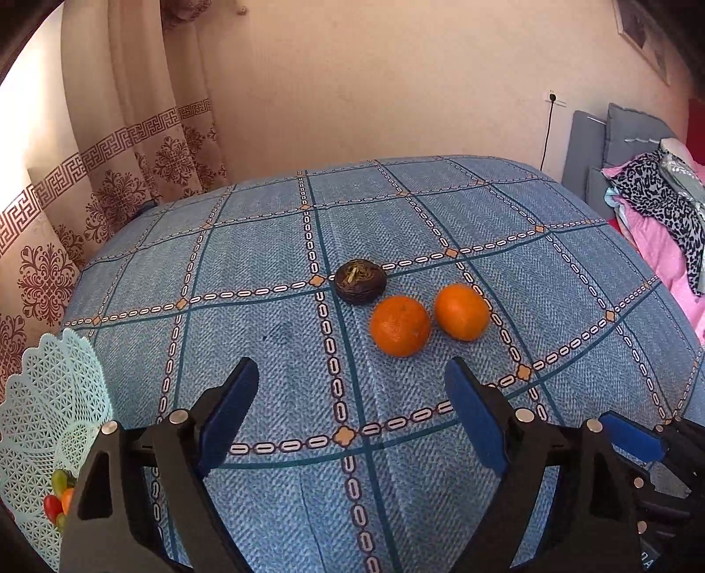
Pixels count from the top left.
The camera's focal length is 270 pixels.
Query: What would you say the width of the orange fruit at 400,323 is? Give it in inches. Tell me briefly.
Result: To fit around the orange fruit at 400,323, the fingers should spread 1.5 in.
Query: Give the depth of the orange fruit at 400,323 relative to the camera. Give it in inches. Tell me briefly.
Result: The orange fruit at 400,323 lies at roughly 6.2 in from the camera.
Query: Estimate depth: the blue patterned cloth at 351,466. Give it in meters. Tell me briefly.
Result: The blue patterned cloth at 351,466 has a depth from the camera of 0.124 m.
